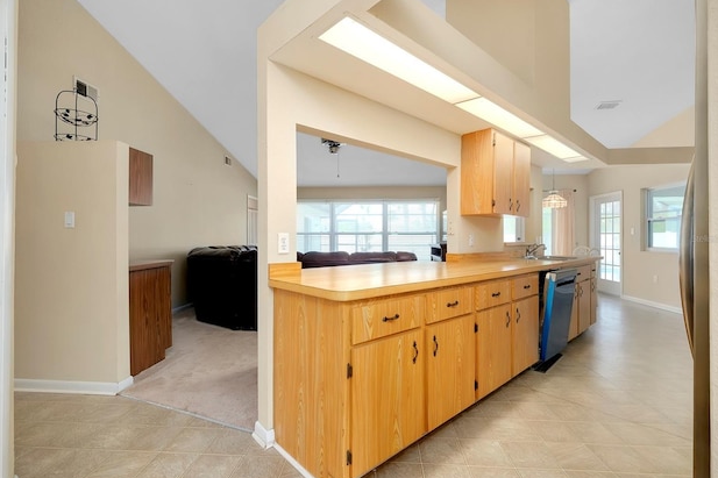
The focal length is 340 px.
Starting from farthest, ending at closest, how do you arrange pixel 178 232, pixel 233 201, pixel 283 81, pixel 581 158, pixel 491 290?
pixel 233 201 → pixel 178 232 → pixel 581 158 → pixel 491 290 → pixel 283 81

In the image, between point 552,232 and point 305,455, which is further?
point 552,232

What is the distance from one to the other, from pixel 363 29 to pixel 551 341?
9.05 feet

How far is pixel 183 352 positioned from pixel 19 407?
1214mm

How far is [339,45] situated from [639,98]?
4.85m

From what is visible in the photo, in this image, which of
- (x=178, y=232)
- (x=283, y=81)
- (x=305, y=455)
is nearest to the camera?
(x=305, y=455)

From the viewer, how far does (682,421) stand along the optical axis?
2.08 metres

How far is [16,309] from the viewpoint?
2519 millimetres

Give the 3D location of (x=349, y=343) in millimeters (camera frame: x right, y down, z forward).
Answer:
(-39, 428, 1396)

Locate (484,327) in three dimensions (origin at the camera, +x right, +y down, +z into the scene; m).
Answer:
(0.79, 0.56, 2.15)

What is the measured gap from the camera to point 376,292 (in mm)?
1465

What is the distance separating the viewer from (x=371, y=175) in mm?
8042

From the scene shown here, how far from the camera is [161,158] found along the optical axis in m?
4.78

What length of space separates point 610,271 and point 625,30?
5036mm

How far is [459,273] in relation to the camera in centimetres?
207

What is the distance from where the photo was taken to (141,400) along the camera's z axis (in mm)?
2383

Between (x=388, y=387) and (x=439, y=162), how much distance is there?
209cm

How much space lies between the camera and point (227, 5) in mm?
3314

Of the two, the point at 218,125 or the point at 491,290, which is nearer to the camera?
the point at 491,290

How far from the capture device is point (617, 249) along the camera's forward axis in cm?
654

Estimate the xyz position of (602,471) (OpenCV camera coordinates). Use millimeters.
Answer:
(1174, 1123, 1641)

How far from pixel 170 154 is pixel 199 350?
305cm

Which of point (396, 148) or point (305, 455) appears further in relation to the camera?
point (396, 148)
